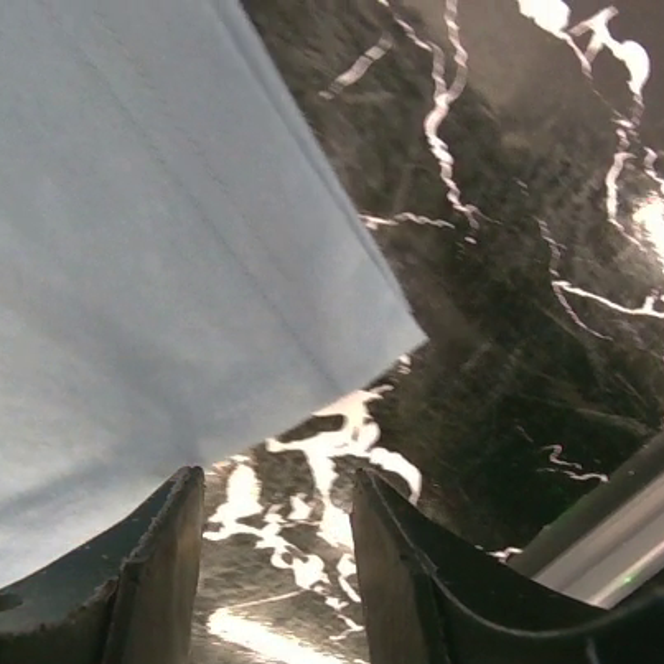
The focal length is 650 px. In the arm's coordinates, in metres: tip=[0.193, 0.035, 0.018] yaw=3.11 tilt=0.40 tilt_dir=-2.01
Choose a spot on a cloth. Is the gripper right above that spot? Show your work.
Cloth: at (66, 259)
Going straight down, the gripper lands at: (266, 450)
Error right in the picture ~ -0.040 m
Error up in the picture ~ 0.053 m
Picture right, in the arm's axes = (cos(yaw), sin(yaw)) = (cos(3.11), sin(3.11)) = (-1.000, 0.032)
Picture up, in the arm's axes = (-sin(yaw), cos(yaw)) = (-0.032, -1.000)
Move = error right * picture right + error up * picture up = -0.040 * (-1.000, 0.032) + 0.053 * (-0.032, -1.000) = (0.038, -0.054) m
Target = tip + move = (0.193, 0.035) + (0.038, -0.054) = (0.231, -0.019) m
Distance to move = sqrt(0.038**2 + (-0.054)**2) = 0.066 m
Lined up (within 0.02 m)? 0.066 >= 0.02, so no
